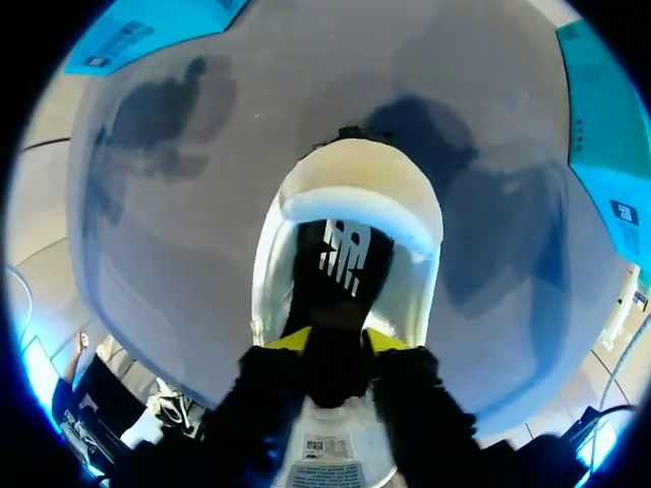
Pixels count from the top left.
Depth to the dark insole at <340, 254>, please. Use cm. Roughly 13.1 centimetres.
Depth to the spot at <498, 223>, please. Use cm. Roughly 15.8 centimetres.
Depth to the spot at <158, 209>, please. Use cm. Roughly 17.1 centimetres.
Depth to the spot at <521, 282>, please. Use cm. Roughly 17.7 centimetres.
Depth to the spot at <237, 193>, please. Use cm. Roughly 16.4 centimetres.
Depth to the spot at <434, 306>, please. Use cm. Roughly 18.9 centimetres.
